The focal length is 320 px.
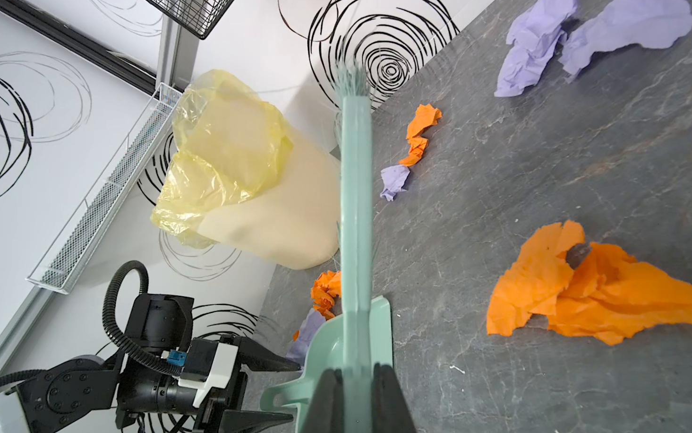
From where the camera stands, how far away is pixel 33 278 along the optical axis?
0.570 metres

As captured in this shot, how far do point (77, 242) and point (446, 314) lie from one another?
703 mm

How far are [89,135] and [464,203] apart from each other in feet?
2.687

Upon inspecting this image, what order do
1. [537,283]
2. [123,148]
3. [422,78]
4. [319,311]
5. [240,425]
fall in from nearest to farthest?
[537,283]
[240,425]
[319,311]
[422,78]
[123,148]

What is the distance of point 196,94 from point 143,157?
1.320ft

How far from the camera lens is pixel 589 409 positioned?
0.573ft

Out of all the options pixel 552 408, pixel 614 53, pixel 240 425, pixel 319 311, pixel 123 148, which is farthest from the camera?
pixel 123 148

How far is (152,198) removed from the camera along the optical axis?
75.8cm

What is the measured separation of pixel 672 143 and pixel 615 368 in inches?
5.22

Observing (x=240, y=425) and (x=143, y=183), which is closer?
(x=240, y=425)

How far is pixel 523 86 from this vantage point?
0.965 ft

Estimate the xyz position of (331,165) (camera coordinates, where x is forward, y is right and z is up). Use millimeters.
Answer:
(550, -25, 84)

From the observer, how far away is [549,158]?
0.257 m

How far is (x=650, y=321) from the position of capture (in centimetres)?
16.0

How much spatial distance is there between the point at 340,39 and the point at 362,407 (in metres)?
0.644

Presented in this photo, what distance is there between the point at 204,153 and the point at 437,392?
1.212ft

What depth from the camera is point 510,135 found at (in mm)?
305

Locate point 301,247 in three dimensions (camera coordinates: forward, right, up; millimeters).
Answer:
(517, -72, -47)

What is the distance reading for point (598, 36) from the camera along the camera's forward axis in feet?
0.798

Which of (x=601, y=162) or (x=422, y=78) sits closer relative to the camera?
(x=601, y=162)

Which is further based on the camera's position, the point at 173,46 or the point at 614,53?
the point at 173,46

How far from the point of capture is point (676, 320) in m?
0.153

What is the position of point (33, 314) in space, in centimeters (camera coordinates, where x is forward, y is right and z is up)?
(58.9, -55.7, -16.2)
